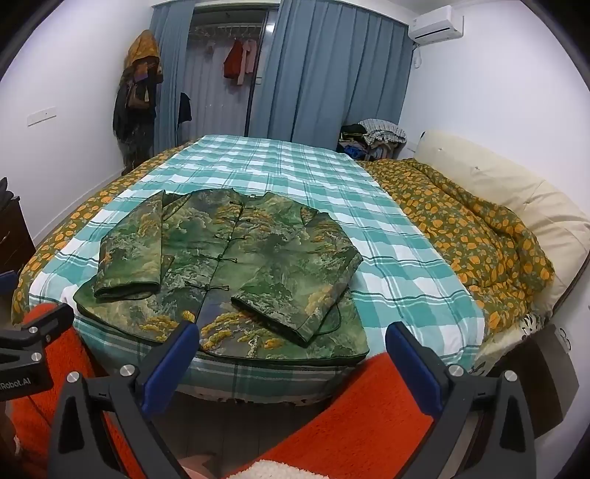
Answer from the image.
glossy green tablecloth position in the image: Not in the image.
the spot at (396, 379) camera range: 250 millimeters.
the spot at (308, 187) to the spot at (358, 406) straight line: 929 millimeters.
checked sheet (x, y): (325, 184)
